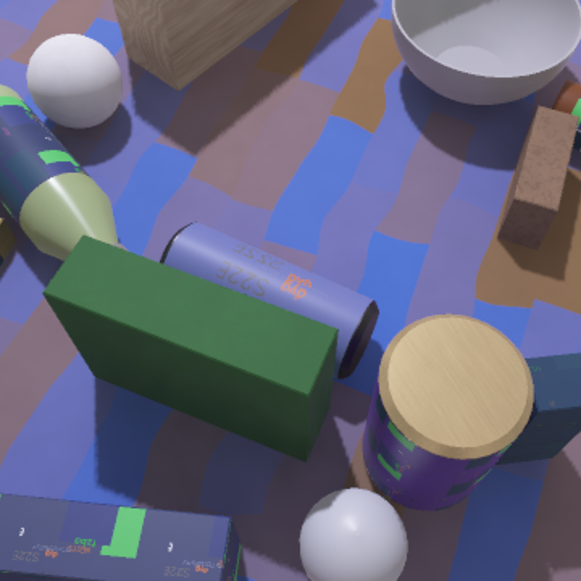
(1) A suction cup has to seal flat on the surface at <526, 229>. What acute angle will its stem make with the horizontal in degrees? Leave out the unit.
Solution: 0
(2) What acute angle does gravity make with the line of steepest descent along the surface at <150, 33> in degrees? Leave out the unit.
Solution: 0
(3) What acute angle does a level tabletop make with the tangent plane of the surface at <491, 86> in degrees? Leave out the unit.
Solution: 83
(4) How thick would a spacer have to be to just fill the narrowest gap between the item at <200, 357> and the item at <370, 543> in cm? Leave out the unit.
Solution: 3
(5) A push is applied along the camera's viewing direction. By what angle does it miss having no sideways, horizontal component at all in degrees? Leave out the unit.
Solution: 30
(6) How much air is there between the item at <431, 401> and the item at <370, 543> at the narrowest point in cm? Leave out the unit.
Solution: 1
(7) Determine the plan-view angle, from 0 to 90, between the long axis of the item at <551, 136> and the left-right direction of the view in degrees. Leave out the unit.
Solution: 69
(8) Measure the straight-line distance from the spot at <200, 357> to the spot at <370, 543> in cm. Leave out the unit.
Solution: 12
